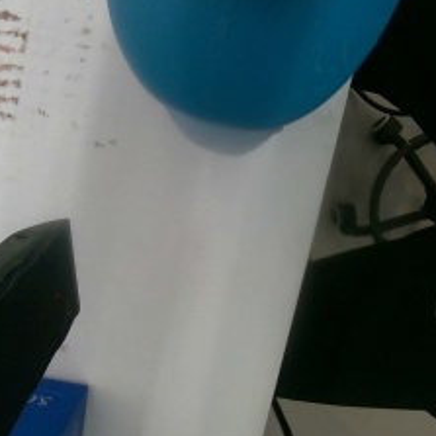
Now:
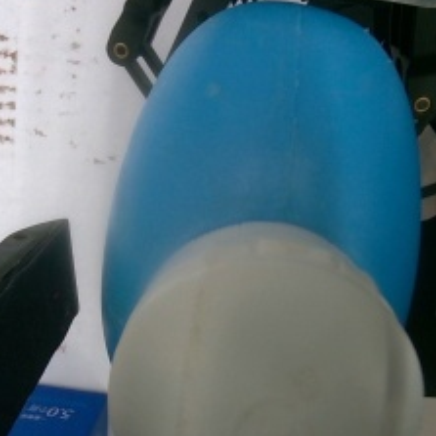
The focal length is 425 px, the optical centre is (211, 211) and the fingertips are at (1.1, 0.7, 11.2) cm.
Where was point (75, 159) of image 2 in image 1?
[75, 140]
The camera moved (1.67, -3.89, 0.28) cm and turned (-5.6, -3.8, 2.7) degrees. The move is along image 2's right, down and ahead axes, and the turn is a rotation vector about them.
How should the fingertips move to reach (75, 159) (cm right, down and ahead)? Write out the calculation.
In image 1: (75, 140)
Lens distortion: small
With the camera's turn undone = (75, 140) rotated by (5.6, 3.8, -2.7) degrees = (99, 104)
Shift in y = 104 − 159 = -55 px
Pixels from centre = 104 − 211 = -107 px
Depth = (focal length × move down − pixels from centre × move ahead) / shift = (425 × (-3.89) − (-107) × 0.28) / (-55) = (-1653.25 − (-29.96)) / (-55) = -1623.29 / (-55) = 29.5 cm
Right of the camera = (x − centre x) × depth / focal length = (75 − 211) × 29.5 / 425 = -9.4 cm
Down from the camera = (y − centre y) × depth / focal length = (159 − 211) × 29.5 / 425 = -3.6 cm
Offset = (right, down, depth) − fingertips = (-9.4, -3.6, 29.5) − (1.1, 0.7, 11.2) = (-10.5, -4.3, 18.3) cm
Between the fingers? no
